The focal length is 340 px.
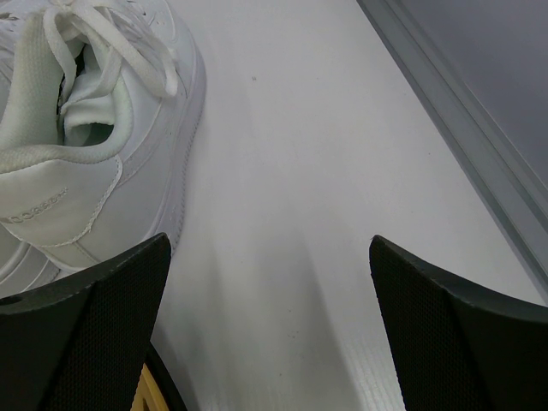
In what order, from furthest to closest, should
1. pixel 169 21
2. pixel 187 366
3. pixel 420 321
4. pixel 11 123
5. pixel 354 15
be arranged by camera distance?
pixel 354 15 > pixel 169 21 > pixel 187 366 > pixel 11 123 > pixel 420 321

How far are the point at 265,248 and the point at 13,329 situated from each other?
0.166 meters

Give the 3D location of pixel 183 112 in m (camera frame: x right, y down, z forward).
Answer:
(-0.065, -0.066, 0.239)

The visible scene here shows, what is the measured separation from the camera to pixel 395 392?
0.591 ft

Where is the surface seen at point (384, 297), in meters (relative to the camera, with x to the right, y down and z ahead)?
(0.044, 0.038, 0.136)

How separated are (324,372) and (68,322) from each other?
0.146 meters

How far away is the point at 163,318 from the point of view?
201 mm

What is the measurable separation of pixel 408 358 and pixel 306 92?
24.3 centimetres

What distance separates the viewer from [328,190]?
24.6cm

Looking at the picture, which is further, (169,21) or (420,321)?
(169,21)

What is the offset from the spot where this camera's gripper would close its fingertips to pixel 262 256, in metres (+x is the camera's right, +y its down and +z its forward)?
(-0.006, 0.016, 0.071)

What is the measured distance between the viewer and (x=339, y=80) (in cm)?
30.7

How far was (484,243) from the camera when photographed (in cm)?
22.4

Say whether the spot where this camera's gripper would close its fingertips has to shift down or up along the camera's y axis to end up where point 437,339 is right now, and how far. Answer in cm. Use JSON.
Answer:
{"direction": "down", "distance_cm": 1.9}

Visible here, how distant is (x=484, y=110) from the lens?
1.065ft

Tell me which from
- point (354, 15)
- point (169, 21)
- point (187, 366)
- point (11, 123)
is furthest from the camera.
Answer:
point (354, 15)

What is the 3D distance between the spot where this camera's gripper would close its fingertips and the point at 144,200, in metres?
0.078

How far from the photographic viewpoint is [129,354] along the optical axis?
0.112 meters

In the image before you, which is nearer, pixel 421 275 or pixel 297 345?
pixel 421 275

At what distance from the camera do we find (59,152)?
0.430 ft

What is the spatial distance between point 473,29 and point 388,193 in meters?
0.242

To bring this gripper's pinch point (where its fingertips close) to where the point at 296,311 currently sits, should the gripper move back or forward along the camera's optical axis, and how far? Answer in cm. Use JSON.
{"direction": "forward", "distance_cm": 5.3}

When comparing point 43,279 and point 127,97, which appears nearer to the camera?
point 127,97

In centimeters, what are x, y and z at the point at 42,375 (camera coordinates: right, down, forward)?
(-4.9, 3.6, 7.0)

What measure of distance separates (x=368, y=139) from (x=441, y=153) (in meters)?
0.058

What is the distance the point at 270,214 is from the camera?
23.6 centimetres

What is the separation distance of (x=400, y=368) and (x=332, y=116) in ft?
0.697
